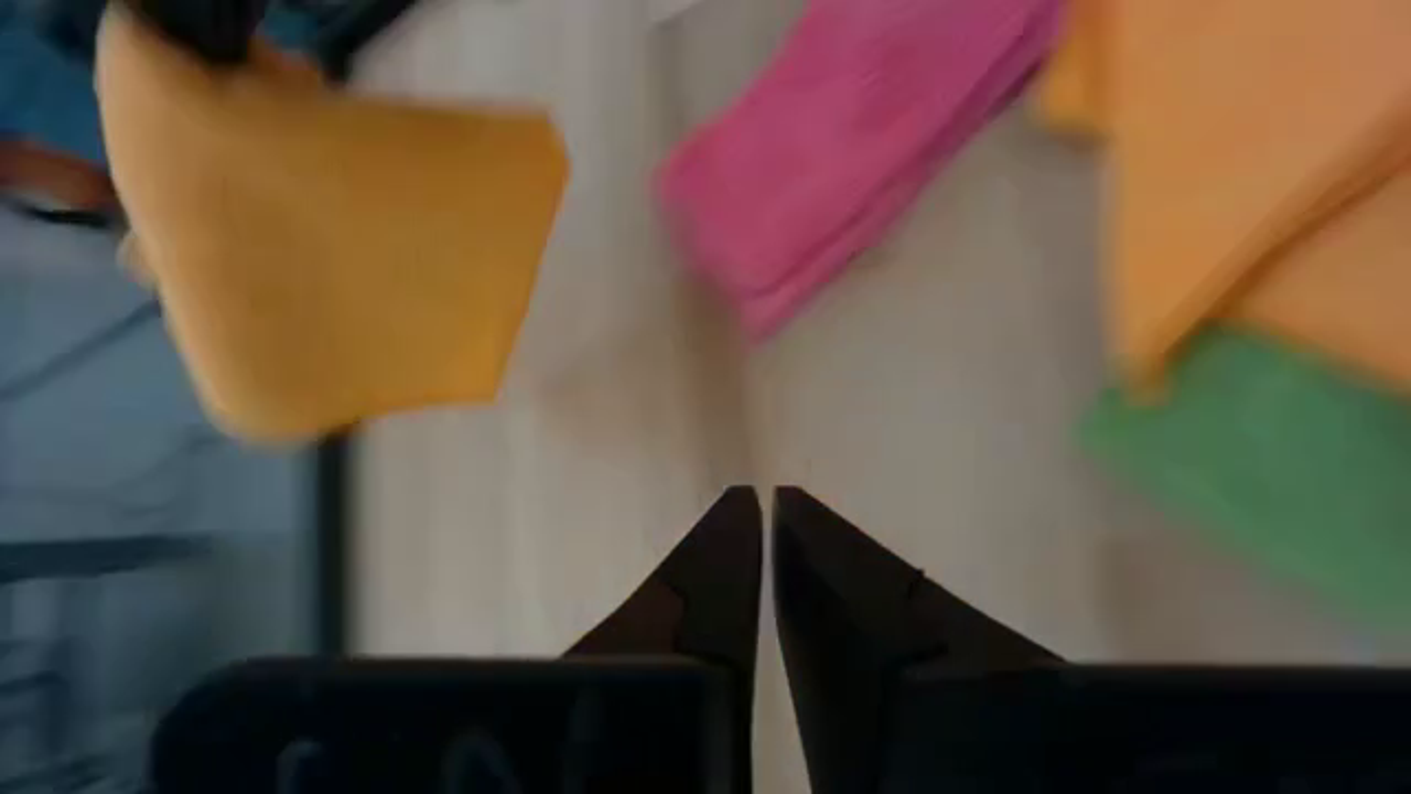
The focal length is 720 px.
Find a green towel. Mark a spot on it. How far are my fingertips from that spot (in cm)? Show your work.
Where the fingertips would meet: pixel (777, 528), depth ≈ 11.0 cm
Green towel: pixel (1257, 477), depth ≈ 17.7 cm
Forward = object depth − fingertip depth = 17.7 − 11.0 = 6.7 cm
Right of the fingertips ≈ 12.7 cm
Down from the fingertips ≈ -0.1 cm
Distance = √(forward² + right² + down²) = √(6.7² + 12.7² + (-0.1)²) = 14.4 cm
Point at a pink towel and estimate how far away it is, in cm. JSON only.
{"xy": [849, 135], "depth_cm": 24.9}
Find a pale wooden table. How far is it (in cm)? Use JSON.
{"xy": [927, 442], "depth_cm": 24.4}
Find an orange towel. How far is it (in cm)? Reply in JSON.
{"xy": [331, 263], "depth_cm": 23.4}
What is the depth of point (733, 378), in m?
0.289
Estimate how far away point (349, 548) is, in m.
0.414
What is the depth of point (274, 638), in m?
1.945
